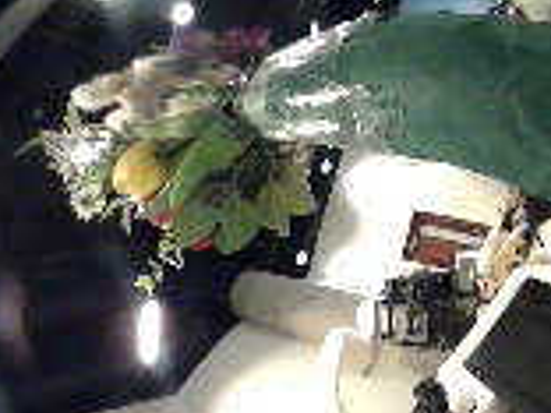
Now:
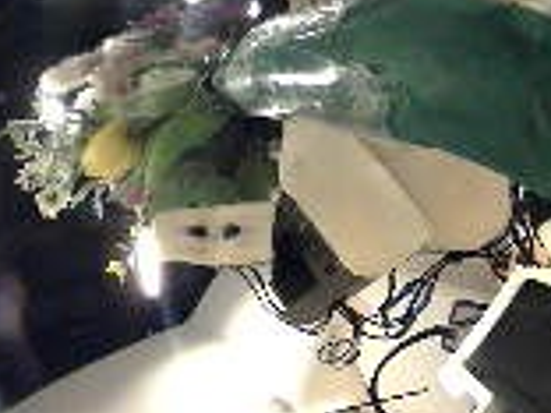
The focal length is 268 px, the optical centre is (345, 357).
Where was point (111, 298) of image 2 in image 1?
[106, 351]
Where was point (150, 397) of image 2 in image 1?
out of view
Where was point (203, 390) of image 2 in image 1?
out of view
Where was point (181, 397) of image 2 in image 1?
out of view
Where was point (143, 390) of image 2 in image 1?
out of view
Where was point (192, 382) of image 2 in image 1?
out of view
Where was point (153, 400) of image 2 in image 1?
out of view
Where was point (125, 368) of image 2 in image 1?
out of view
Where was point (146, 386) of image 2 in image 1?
out of view
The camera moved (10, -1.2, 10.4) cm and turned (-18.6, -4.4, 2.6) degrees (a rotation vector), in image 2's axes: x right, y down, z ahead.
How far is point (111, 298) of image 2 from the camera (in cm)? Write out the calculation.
Match in image 1: (106, 351)
Lens distortion: too large to triangulate
Depth ≈ 210.8 cm
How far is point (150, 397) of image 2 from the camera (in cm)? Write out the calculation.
Match in image 1: out of view, so can't triangulate
Depth ≈ 176.9 cm
